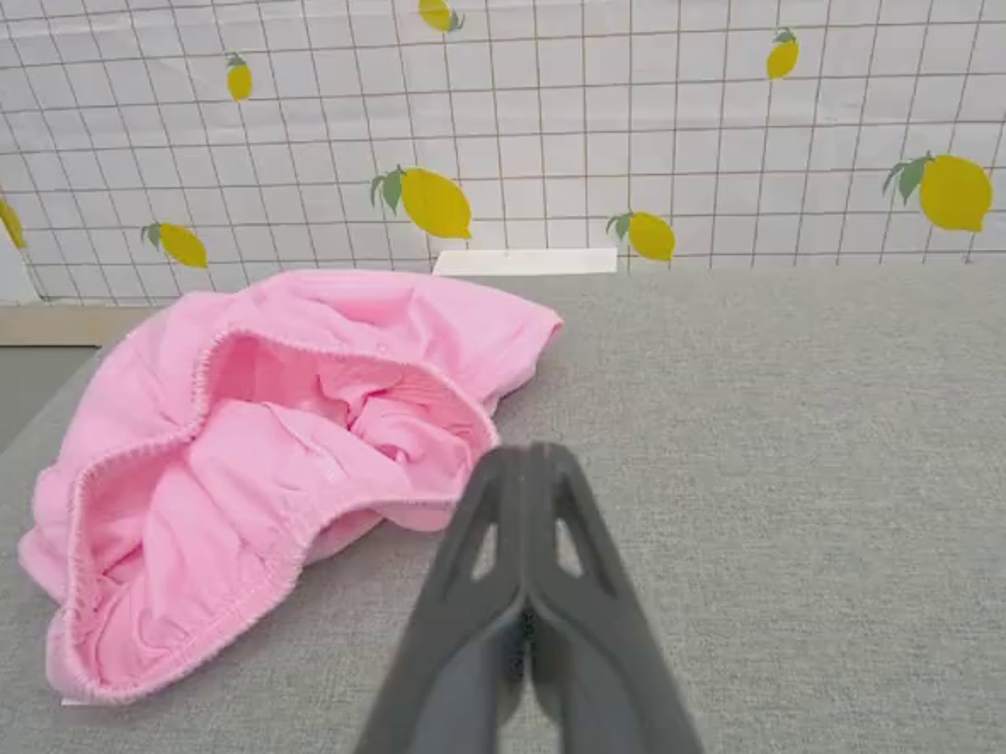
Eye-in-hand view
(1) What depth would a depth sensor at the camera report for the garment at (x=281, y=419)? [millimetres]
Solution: 306
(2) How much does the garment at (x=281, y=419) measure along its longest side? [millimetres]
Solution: 215
